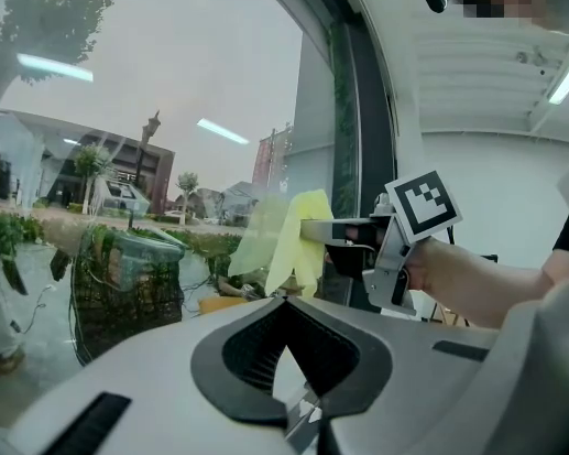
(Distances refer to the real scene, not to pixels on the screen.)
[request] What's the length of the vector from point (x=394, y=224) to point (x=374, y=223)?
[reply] Around 2.8cm.
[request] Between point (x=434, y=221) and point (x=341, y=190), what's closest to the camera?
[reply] Point (x=434, y=221).
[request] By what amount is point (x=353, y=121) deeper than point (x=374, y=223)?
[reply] Around 40.4cm.
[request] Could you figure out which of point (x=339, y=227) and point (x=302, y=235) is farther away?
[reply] Point (x=302, y=235).
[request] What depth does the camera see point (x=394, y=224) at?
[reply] Around 14.7cm.
